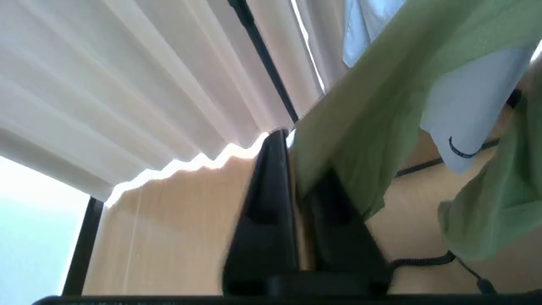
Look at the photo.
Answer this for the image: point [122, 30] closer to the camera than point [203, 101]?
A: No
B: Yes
B
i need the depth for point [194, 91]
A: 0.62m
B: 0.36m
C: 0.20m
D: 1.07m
D
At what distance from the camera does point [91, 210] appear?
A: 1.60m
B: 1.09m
A
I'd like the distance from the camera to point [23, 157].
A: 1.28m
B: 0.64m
A
